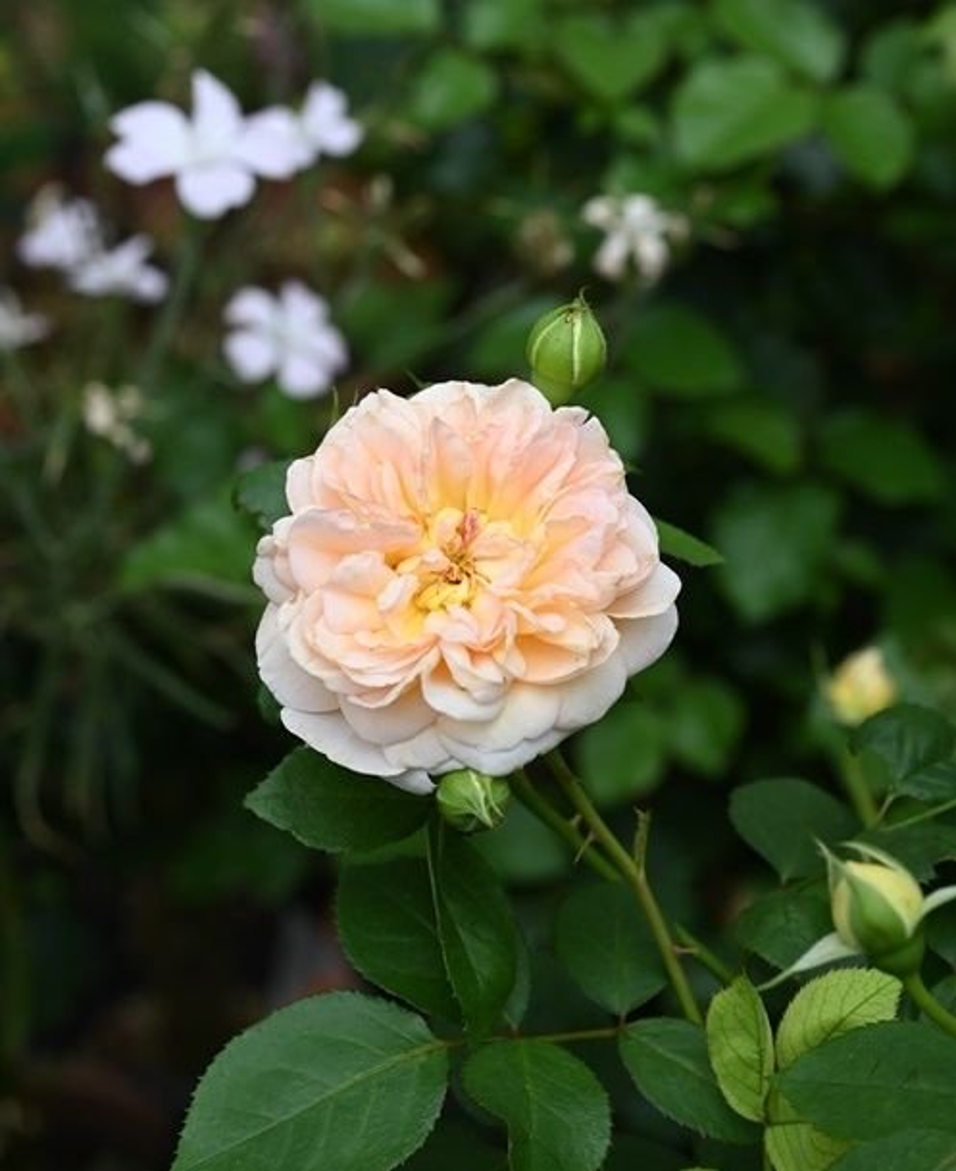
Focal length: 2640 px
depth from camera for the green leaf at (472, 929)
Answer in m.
It's 0.565 m away.
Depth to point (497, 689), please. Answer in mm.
Roughly 541 mm.
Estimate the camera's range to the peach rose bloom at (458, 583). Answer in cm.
55.5 cm or so.
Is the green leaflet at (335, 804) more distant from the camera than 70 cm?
No
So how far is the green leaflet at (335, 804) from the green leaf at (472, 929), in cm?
It comes to 4.0 cm.
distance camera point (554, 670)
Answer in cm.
The camera is 54.6 cm from point (554, 670).
